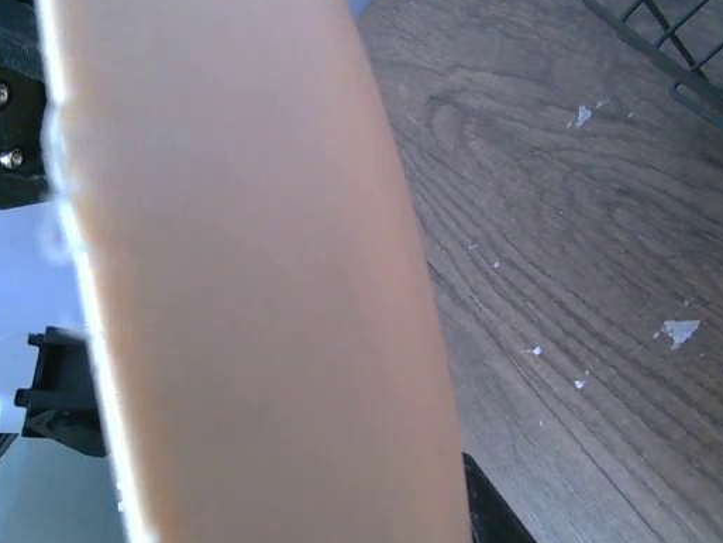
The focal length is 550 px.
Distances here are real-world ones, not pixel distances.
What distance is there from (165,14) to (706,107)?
0.330 metres

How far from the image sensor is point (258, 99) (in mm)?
71

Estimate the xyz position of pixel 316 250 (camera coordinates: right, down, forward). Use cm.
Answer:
(-0.6, -0.3, 7.0)

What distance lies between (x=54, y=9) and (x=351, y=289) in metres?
0.047

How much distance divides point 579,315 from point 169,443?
292 millimetres

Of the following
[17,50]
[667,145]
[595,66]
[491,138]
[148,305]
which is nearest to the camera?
[148,305]

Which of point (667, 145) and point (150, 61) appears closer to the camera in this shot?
point (150, 61)

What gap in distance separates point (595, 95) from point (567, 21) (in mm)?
80

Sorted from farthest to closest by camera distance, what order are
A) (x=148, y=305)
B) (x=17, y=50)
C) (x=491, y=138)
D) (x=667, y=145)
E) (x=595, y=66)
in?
(x=491, y=138)
(x=595, y=66)
(x=667, y=145)
(x=17, y=50)
(x=148, y=305)

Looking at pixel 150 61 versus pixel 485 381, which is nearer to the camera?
pixel 150 61

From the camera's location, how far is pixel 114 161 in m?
0.063

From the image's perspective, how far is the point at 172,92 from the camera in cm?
6.7

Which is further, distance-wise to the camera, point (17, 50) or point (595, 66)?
point (595, 66)

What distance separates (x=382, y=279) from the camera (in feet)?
0.249

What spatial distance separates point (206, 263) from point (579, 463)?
0.894 feet

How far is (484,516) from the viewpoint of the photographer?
0.073 meters

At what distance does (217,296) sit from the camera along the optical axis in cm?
6.3

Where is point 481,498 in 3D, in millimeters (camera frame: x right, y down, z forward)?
(17, 32, 76)

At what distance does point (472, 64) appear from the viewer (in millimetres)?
459

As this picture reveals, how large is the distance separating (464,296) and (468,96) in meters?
0.177

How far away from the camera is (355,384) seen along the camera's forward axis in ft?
0.226

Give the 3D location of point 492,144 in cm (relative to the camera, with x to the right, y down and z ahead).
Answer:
(9.8, -9.5, 40.8)

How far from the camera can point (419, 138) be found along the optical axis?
18.38 inches
